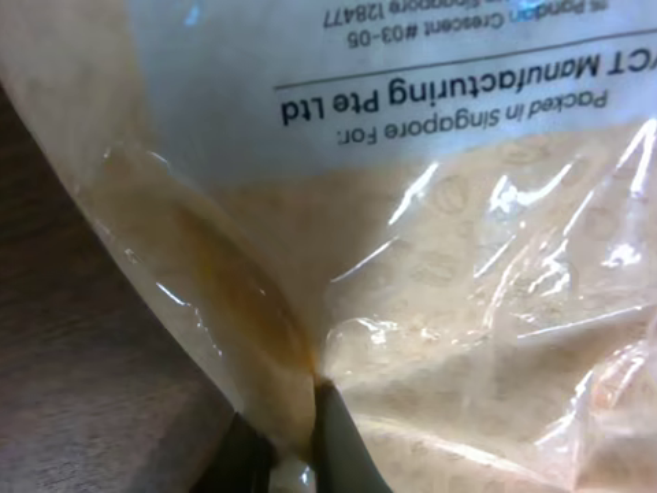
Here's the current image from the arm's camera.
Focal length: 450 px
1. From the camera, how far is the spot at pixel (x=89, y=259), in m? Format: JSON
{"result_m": 0.091}
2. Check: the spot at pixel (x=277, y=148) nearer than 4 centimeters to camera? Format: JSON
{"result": false}
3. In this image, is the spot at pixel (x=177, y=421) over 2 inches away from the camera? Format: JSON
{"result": true}
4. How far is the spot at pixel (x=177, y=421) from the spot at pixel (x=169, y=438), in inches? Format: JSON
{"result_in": 0.2}
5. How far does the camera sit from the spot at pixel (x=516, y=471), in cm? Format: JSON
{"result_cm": 11.7}
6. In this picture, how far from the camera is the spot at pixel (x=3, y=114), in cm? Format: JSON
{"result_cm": 8.0}
